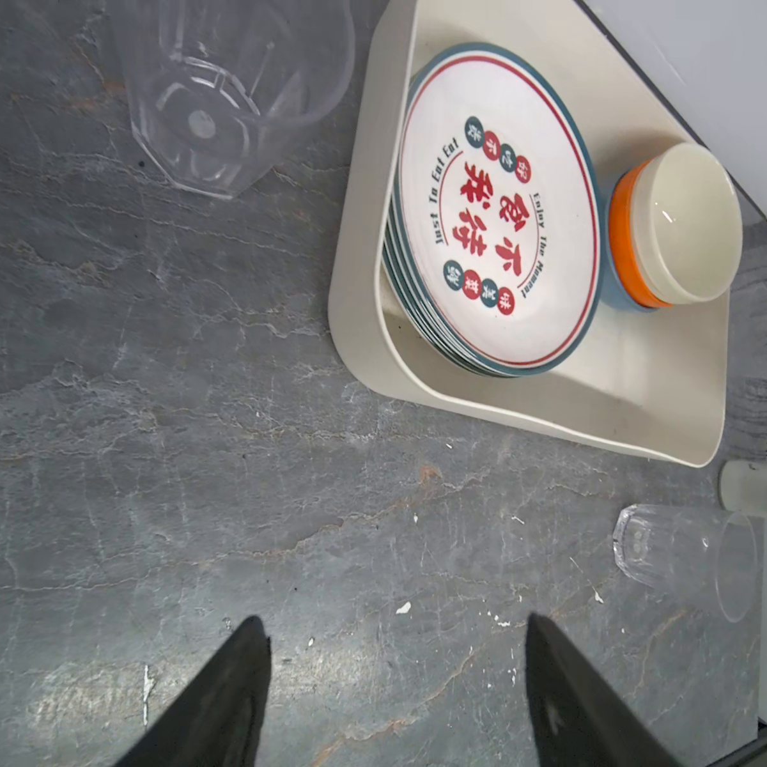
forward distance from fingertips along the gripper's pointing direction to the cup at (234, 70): 0.221 m
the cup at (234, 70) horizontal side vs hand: left
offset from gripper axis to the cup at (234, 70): left: 0.086 m; up: 0.129 m
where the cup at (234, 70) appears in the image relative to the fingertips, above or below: above
